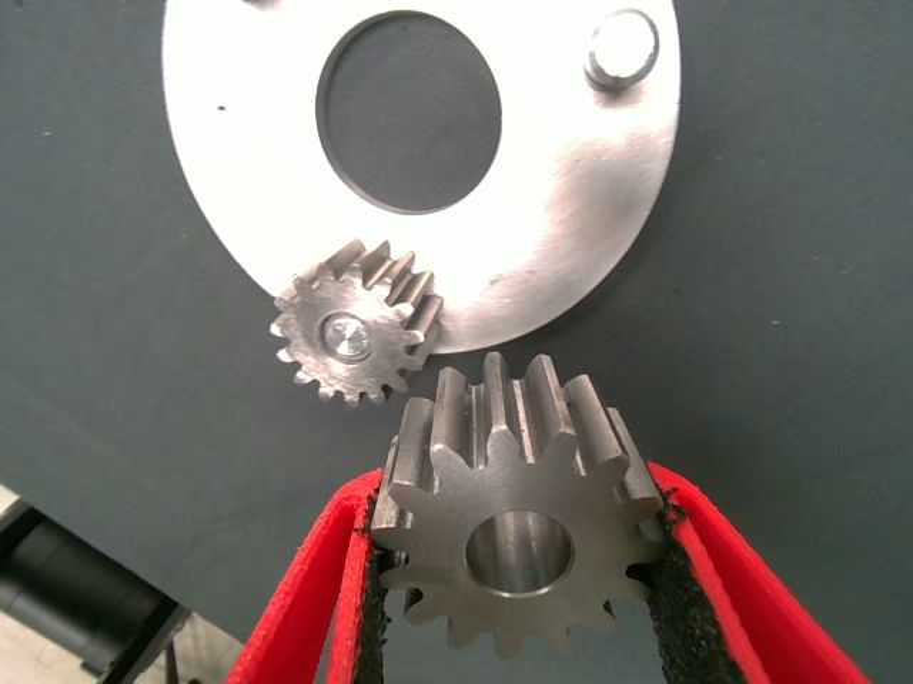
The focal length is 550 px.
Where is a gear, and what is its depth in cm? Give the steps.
Position in the image: (518, 499)
Endpoints: (386, 474), (664, 540)
Size in pixels = √((664 − 386)² + (540 − 474)²) = 286 px
True size ≈ 4.0 cm
Distance from the camera = focal length × true size ÷ size in pixels = 550 × 4.0 ÷ 286 = 7.7 cm
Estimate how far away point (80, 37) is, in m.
0.149
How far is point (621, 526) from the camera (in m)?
0.075
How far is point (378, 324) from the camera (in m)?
0.133
